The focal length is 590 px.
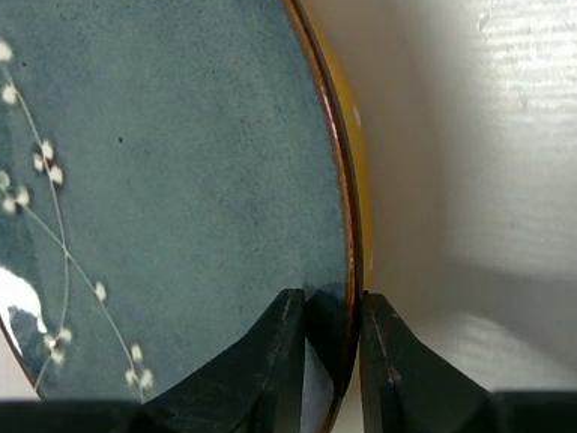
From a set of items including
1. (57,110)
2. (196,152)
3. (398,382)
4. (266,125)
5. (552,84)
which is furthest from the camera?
(57,110)

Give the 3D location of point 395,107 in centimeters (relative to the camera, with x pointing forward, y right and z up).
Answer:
(15.3, 2.8, 2.8)

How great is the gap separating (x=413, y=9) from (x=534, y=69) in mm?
34

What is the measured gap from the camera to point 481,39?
5.29 inches

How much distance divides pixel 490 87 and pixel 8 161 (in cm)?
19.5

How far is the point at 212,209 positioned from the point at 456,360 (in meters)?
0.082

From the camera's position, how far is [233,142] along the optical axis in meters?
0.165

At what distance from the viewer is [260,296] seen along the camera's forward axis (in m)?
0.168

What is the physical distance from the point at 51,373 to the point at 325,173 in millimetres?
168

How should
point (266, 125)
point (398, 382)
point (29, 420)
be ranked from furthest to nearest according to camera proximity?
point (266, 125)
point (398, 382)
point (29, 420)

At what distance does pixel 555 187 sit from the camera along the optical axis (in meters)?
0.129

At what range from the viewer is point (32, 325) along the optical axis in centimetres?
25.2

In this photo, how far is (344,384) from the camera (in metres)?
0.137

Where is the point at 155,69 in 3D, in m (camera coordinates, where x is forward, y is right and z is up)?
(0.182, -0.040, 0.044)

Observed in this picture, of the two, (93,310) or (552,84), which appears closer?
(552,84)

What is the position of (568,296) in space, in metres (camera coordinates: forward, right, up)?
(0.132, 0.065, -0.019)

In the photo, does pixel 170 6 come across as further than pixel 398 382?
Yes

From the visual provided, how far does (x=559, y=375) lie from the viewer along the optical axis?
0.137 meters

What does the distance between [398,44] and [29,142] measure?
0.158 meters

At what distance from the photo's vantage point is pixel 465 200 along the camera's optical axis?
5.69 inches

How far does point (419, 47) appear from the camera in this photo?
145mm

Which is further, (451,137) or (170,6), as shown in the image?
(170,6)

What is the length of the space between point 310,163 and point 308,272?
27 mm
